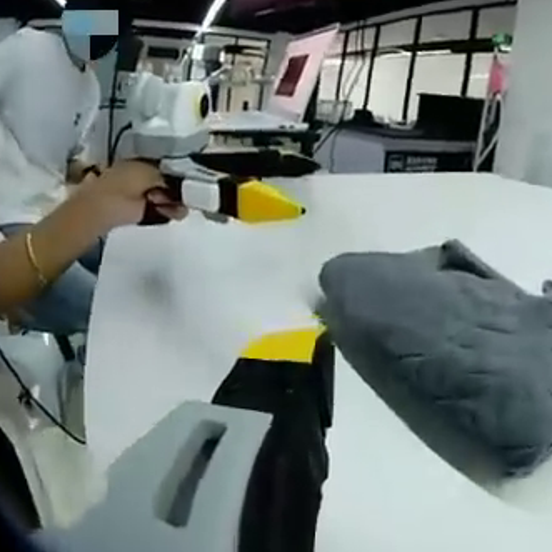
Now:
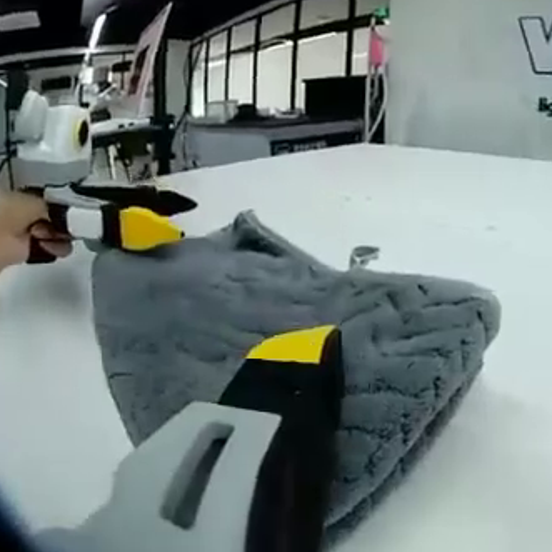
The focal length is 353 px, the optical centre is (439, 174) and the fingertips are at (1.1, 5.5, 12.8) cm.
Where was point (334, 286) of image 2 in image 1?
[537, 306]
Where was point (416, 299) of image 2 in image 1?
out of view
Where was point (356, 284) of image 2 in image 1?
out of view
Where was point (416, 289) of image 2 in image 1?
out of view
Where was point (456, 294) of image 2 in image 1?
out of view
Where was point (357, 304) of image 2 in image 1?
out of view
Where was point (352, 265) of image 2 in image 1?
[545, 293]
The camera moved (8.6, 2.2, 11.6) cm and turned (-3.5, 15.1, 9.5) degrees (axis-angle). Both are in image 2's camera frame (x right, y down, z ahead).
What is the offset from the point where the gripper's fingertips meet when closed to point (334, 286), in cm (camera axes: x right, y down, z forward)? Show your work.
Match in image 1: (537, 306)
Lens distortion: too large to triangulate
Depth by eye: about 19.0 cm
Right of the camera: about -6.1 cm
Down from the camera: about 6.4 cm
From the fingertips = (right, down, depth) - fingertips = (-6.1, 6.4, 19.0) - (1.1, 5.5, 12.8) = (-7.2, 0.9, 6.2) cm
Would closing now pinch that exact spot? no
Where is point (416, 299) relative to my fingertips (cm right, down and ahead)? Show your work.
Match in image 1: out of view, so can't triangulate
Depth by eye: about 15.4 cm
Right of the camera: about -1.1 cm
Down from the camera: about 5.7 cm
From the fingertips = (right, down, depth) - fingertips = (-1.1, 5.7, 15.4) - (1.1, 5.5, 12.8) = (-2.2, 0.2, 2.6) cm
Would closing now pinch that exact spot? no
